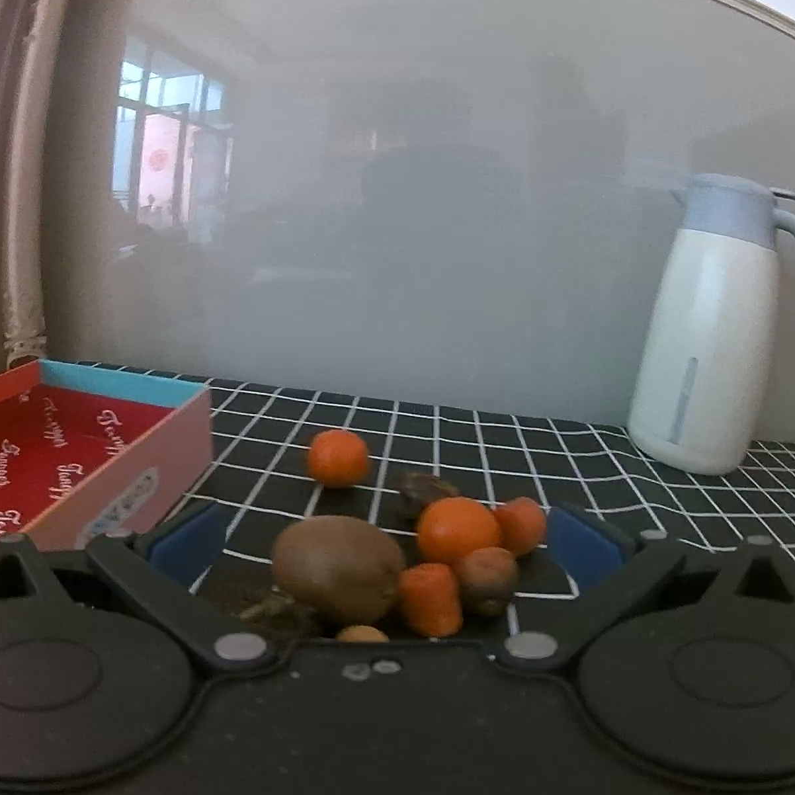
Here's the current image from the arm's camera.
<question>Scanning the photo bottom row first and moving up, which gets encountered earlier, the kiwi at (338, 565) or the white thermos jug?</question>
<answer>the kiwi</answer>
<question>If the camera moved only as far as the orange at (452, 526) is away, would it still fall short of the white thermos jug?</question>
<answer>yes</answer>
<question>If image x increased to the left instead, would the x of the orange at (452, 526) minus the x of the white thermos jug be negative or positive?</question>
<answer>positive</answer>
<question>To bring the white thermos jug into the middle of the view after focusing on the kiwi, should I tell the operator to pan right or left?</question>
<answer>right</answer>
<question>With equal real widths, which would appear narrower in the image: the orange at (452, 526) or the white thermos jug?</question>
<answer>the white thermos jug</answer>
